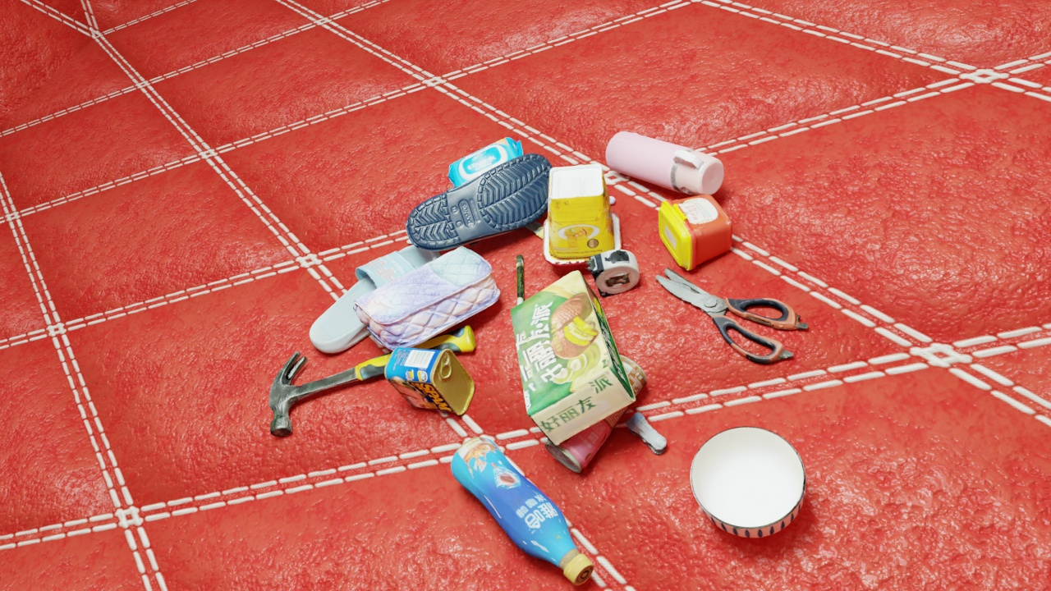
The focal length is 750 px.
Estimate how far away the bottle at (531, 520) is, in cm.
87.6
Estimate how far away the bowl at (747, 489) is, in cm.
80.5
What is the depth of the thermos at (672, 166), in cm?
113.1
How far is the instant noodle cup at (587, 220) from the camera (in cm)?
109.2
